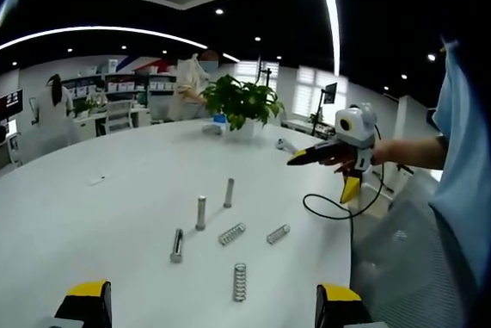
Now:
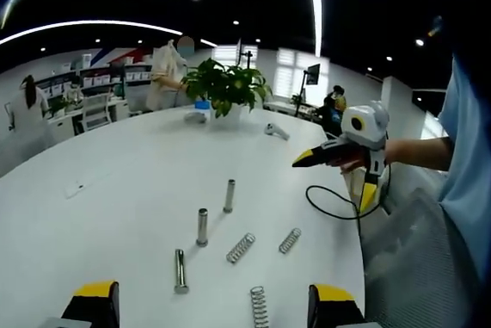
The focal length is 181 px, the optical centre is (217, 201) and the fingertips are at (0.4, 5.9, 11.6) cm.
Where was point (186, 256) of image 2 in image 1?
[185, 235]
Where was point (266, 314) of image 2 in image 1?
[245, 288]
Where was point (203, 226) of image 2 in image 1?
[202, 213]
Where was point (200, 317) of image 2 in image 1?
[188, 282]
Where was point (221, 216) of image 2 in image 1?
[221, 210]
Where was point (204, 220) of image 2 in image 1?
[202, 207]
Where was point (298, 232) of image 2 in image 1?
[288, 228]
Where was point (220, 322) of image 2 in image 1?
[204, 289]
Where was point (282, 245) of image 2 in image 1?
[270, 236]
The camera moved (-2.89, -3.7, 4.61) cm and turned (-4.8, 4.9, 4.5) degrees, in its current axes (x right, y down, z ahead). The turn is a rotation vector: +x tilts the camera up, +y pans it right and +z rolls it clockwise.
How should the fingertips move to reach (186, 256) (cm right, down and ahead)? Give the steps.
Match in image 1: (185, 235)
Lens distortion: small
With the camera's turn undone = (185, 235) rotated by (4.8, -4.9, -4.5) degrees = (171, 223)
Disparity in y = 223 - 256 = -33 px
Pixels from centre = 223 - 201 = 22 px
Depth = (focal length · move down - pixels from centre · move ahead) / disparity = (181 · (-3.7) - 22 · 4.61) / (-33) = (-669.7 - 101.42) / (-33) = -771.12 / (-33) = 23.4 cm
Right of the camera ≈ -4.1 cm
Down from the camera ≈ 7.4 cm
Offset = (right, down, depth) - fingertips = (-4.1, 7.4, 23.4) - (0.4, 5.9, 11.6) = (-4.5, 1.5, 11.8) cm
Between the fingers? no
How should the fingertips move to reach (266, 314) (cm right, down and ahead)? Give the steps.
Match in image 1: (245, 288)
Lens distortion: too large to triangulate
Depth by eye ≈ 16.8 cm
Right of the camera ≈ 5.5 cm
Down from the camera ≈ 12.5 cm
Offset = (right, down, depth) - fingertips = (5.5, 12.5, 16.8) - (0.4, 5.9, 11.6) = (5.1, 6.6, 5.2) cm
Between the fingers? no
